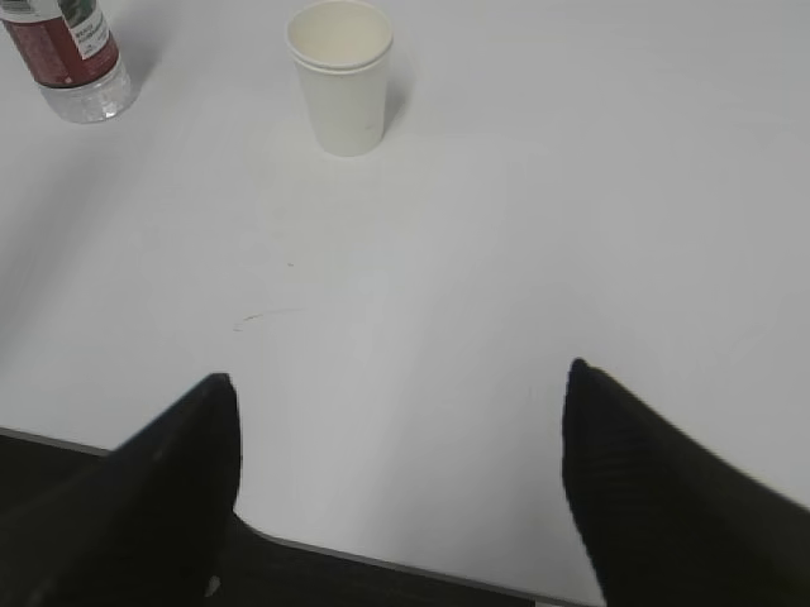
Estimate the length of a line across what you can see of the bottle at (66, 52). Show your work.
True span ≈ 6.3 cm
Opposite edges: (30, 73), (108, 29)
Apparent span = sqrt((108 - 30)^2 + (73 - 29)^2) = 90 px
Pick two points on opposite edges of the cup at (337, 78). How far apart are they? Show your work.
True span ≈ 5.9 cm
Opposite edges: (300, 78), (387, 78)
Apparent span = 387 - 300 = 87 px
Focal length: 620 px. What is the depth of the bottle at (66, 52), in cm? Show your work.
Depth = focal length * true span / apparent span = 620 * 6.3 / 90 = 43.4 cm
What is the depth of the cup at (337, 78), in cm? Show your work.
Depth = focal length * true span / apparent span = 620 * 5.9 / 87 = 42.0 cm
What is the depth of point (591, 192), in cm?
45.8
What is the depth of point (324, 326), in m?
0.39
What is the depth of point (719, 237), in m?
0.44
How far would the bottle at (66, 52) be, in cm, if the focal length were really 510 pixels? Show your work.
Depth = focal length * true span / apparent span = 510 * 6.3 / 90 = 35.7 cm
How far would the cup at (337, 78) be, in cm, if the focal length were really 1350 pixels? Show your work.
Depth = focal length * true span / apparent span = 1350 * 5.9 / 87 = 91.6 cm
